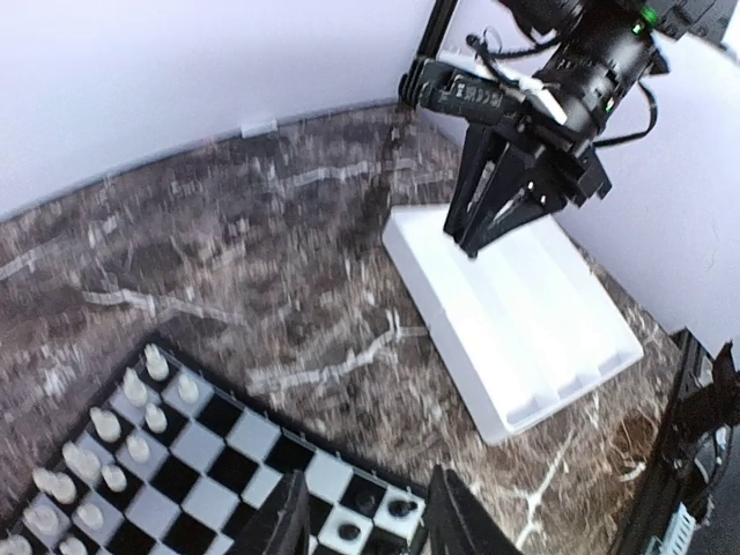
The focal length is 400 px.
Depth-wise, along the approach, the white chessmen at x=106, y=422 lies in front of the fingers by 117 millimeters.
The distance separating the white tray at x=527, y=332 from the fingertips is 395 millimeters.
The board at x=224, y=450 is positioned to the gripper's left.
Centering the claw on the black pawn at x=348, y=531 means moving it 12 millimeters to the left and 184 millimeters down.
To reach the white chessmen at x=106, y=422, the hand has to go left.
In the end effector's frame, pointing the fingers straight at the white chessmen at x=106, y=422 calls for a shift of 196 millimeters to the left and 112 millimeters down.
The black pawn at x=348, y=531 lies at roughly 251 millimeters from the camera.
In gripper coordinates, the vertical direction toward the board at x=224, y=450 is down.
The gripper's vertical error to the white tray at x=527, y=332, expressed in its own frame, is 148 millimeters down.
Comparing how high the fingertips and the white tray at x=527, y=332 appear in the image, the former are lower.
